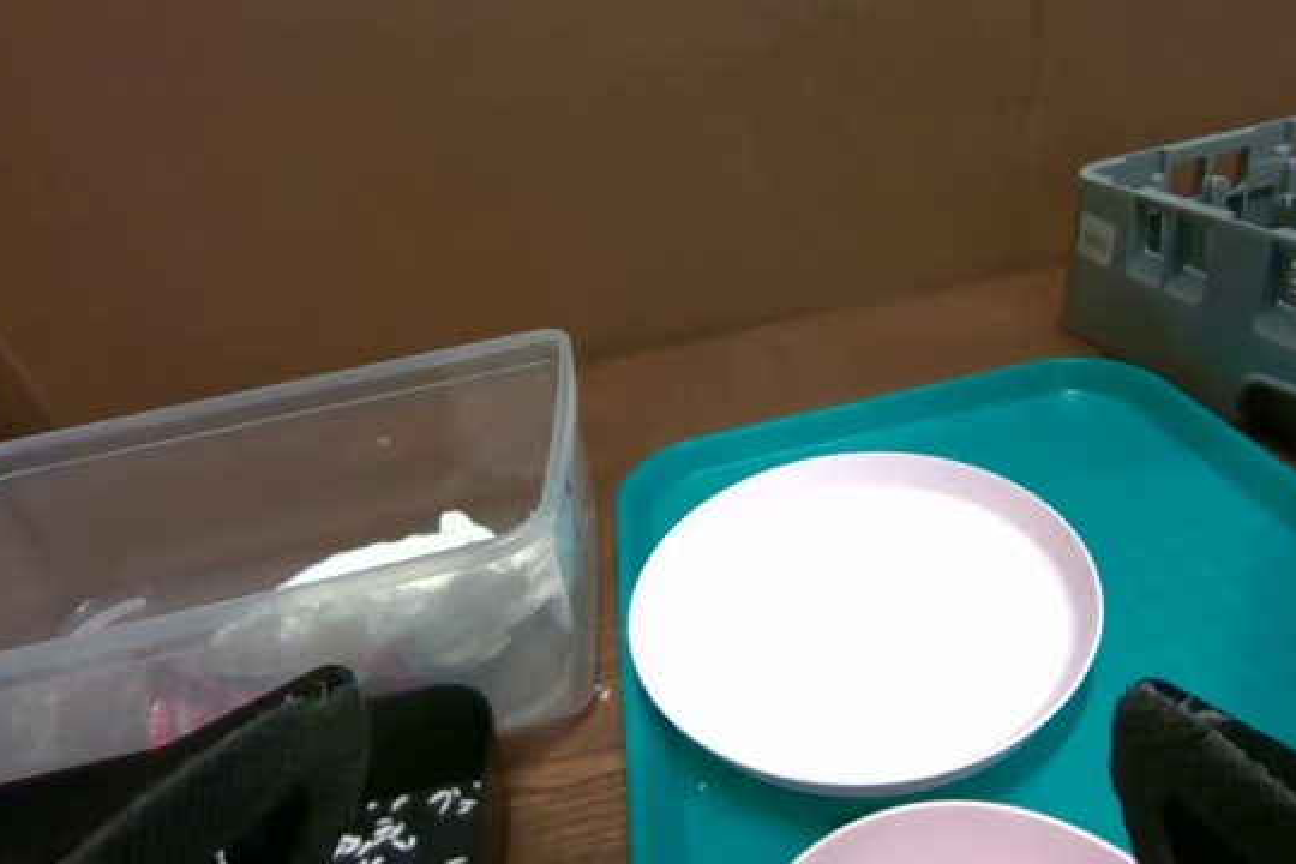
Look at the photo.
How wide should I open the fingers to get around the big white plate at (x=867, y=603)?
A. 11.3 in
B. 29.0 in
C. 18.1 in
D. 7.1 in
D.

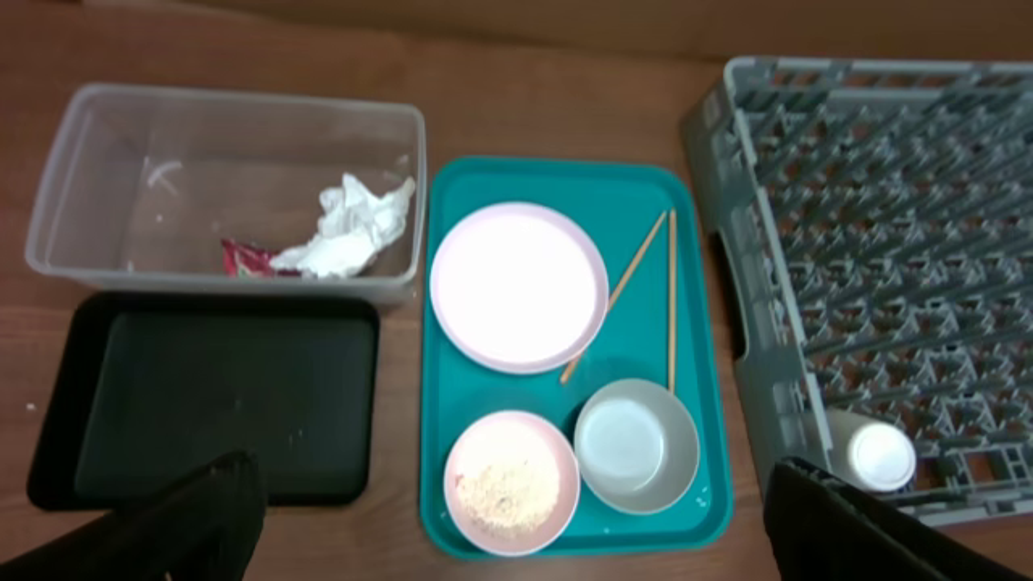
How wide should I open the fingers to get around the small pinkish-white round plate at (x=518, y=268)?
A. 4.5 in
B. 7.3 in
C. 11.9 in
B.

